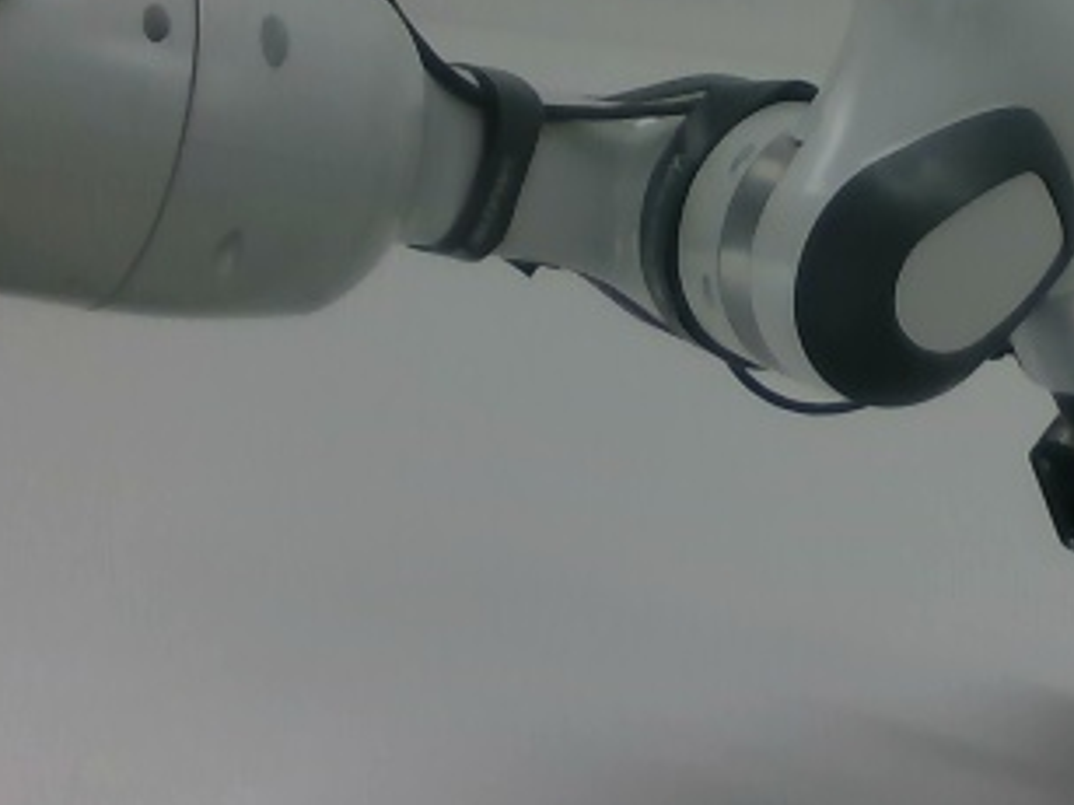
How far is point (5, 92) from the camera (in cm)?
51.1
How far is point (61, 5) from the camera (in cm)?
52.1
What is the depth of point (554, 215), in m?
0.740
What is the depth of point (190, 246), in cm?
54.2
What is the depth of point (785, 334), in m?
0.690
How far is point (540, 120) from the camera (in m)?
0.730
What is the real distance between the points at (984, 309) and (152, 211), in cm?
27.6
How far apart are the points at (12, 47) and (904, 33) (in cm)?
29.4
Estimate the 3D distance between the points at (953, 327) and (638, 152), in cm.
14.0
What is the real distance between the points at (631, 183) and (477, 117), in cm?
7.0
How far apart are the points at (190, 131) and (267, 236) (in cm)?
3.5
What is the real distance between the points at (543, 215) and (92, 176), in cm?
22.9
